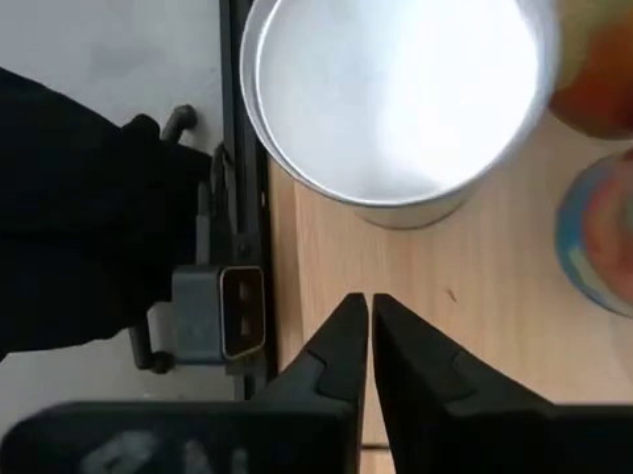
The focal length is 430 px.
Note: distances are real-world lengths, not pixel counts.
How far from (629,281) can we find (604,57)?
6.6 centimetres

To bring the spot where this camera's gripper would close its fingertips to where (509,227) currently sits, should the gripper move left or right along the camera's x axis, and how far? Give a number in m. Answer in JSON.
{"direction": "right", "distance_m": 0.067}

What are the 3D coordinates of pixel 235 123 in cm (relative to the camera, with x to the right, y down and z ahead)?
(-4.8, -6.8, 25.8)

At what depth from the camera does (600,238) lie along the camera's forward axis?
12.9 cm

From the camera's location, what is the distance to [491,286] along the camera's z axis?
179 millimetres

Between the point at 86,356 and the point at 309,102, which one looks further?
the point at 86,356

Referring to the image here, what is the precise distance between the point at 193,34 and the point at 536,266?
111.8 centimetres

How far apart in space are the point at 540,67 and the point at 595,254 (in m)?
0.07

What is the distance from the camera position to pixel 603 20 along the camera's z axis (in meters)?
0.11

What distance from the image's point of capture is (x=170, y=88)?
1084mm

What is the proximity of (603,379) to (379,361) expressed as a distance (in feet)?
0.43

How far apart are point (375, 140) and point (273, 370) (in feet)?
0.59

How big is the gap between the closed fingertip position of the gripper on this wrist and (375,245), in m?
0.08

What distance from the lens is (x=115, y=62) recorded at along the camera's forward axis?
112.5cm

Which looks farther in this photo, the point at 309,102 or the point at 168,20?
the point at 168,20

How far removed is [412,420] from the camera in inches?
2.73

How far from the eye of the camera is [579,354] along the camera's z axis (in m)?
0.17

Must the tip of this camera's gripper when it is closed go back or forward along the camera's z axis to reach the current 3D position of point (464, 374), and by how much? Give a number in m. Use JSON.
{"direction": "back", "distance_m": 0.047}

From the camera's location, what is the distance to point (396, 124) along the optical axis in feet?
0.34

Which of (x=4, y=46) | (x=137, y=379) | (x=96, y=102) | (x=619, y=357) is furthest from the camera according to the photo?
(x=4, y=46)

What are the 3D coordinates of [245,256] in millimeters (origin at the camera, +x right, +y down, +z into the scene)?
(-38, 11, 237)

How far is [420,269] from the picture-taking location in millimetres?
186

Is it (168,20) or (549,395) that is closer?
(549,395)

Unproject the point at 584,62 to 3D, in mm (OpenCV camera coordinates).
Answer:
(85, -56, 131)

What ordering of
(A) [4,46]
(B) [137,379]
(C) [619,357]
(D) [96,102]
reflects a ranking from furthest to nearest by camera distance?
1. (A) [4,46]
2. (D) [96,102]
3. (B) [137,379]
4. (C) [619,357]

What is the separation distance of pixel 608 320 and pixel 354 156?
0.447 ft

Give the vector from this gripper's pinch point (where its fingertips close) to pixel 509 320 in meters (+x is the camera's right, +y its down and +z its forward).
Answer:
(0.066, 0.017, 0.068)
